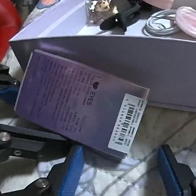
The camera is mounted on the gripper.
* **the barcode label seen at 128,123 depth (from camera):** 4 inches
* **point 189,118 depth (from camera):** 5 inches
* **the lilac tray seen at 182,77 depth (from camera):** 4 inches
